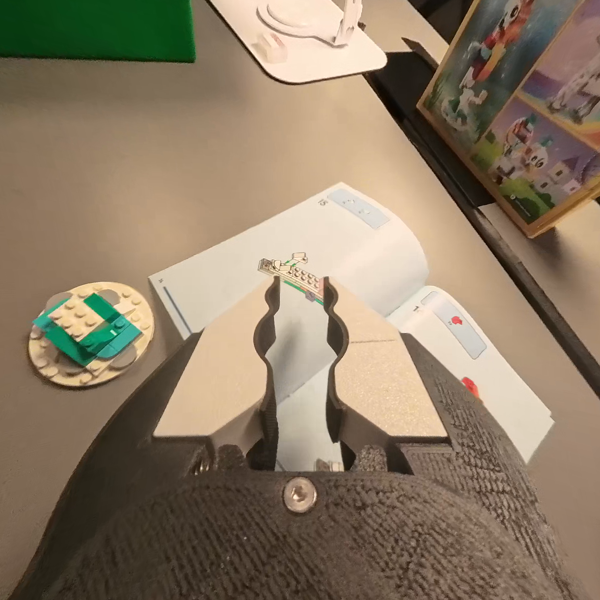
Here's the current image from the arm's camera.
Find the depth of point 399,25. Give it in inches. Just the number.
15.8

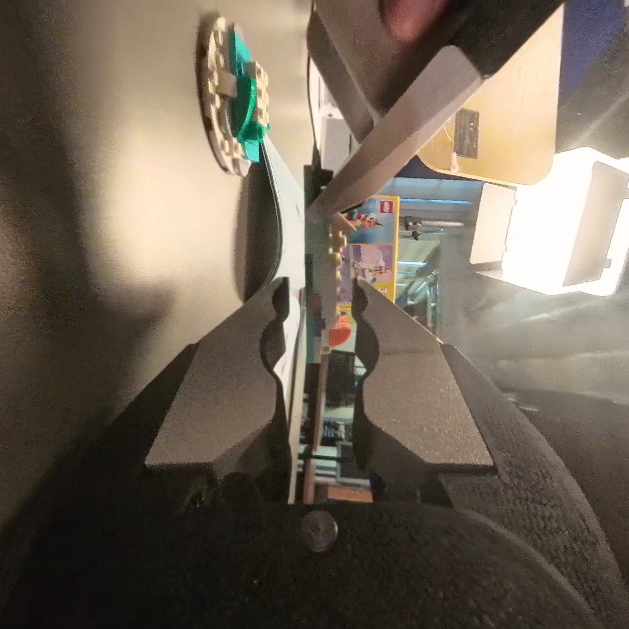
Find the depth of point 268,291. Give it in inches. Just the number.
4.7

